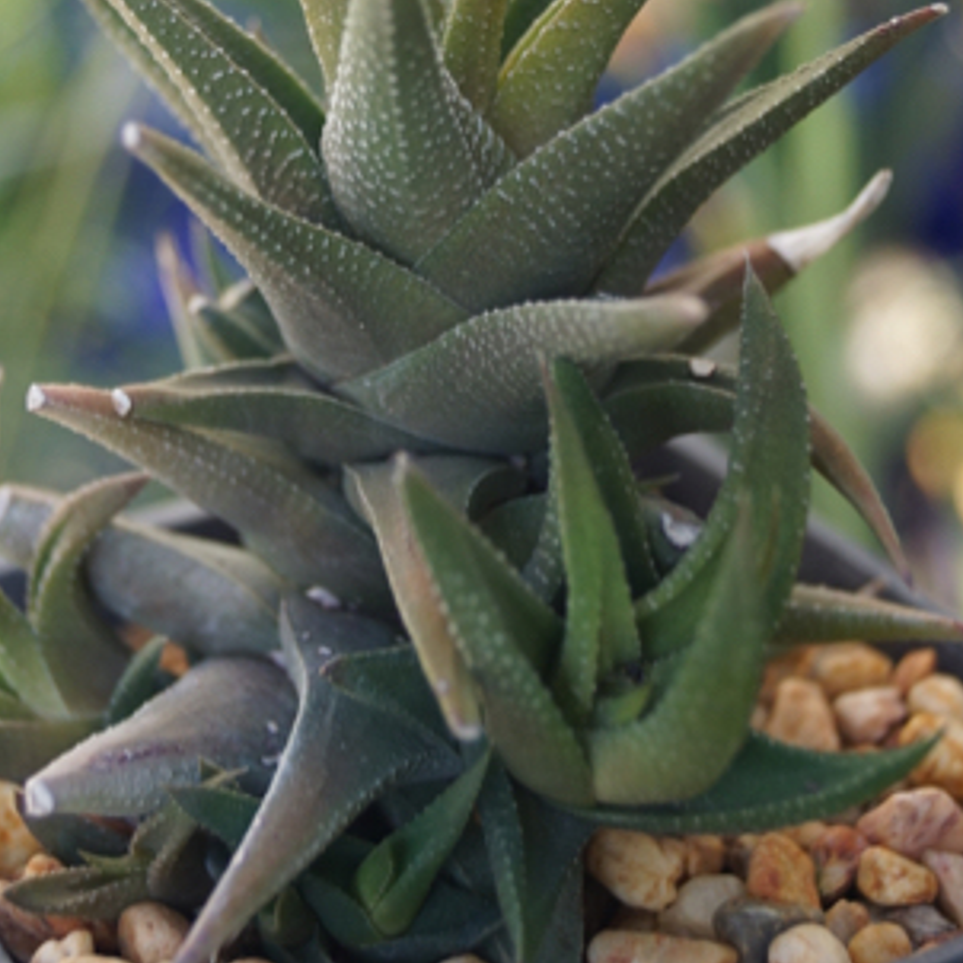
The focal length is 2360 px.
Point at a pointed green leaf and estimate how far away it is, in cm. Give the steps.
Location: (725, 588)
Opposite edges: (661, 798), (763, 294)
Size in the image = √((763 − 661)² + (798 − 294)²) = 514 px
Actual size ≈ 4.1 cm
Depth = focal length × actual size / size in the image = 2360 × 4.1 / 514 = 18.8 cm
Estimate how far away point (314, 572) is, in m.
0.23
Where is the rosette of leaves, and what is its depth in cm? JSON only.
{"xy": [457, 403], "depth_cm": 20.7}
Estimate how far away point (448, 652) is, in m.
0.19
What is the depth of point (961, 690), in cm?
25.0
